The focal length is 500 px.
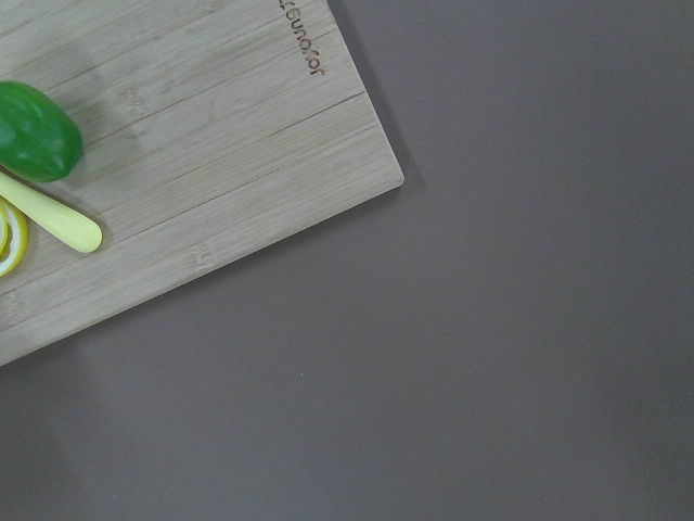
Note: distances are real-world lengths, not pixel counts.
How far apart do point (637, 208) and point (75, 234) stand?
0.36 m

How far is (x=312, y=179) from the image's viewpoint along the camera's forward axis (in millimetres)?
322

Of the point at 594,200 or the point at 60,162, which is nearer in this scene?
the point at 60,162

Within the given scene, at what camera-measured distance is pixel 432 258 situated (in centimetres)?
33.7

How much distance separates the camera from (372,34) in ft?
1.09

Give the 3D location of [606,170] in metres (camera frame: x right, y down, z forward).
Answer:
(0.171, -0.061, 0.333)

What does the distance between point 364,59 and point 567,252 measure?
0.608ft

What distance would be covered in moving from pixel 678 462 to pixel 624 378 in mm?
69

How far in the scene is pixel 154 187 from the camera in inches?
12.72

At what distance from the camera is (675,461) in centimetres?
33.9

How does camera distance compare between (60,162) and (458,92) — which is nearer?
(60,162)

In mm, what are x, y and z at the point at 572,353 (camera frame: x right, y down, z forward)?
(150, 60, 337)

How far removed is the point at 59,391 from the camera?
1.133ft

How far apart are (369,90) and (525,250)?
5.83 inches

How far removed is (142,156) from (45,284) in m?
0.10

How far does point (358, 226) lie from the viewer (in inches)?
13.27

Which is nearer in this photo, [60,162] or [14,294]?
[60,162]

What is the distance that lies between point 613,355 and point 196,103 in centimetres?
31.9

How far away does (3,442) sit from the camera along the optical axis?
34.8 centimetres

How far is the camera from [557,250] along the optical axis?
335 millimetres

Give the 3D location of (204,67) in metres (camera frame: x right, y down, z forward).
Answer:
(-0.091, -0.124, 0.320)
